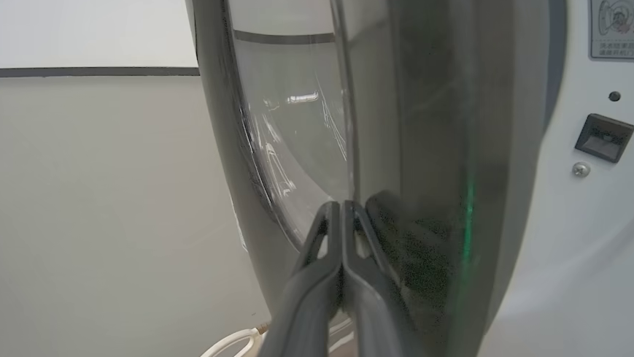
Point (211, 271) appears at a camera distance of 70 cm.
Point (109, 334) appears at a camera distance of 59 cm.
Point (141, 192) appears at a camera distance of 86 cm.
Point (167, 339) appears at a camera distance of 59 cm.
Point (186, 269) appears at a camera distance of 71 cm.
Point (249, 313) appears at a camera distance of 63 cm.
